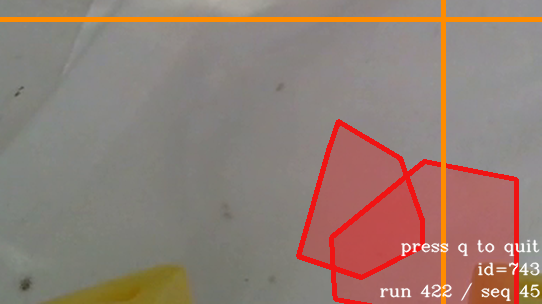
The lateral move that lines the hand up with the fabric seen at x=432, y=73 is 1.3 in right.
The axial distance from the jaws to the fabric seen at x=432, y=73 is 3.6 in.
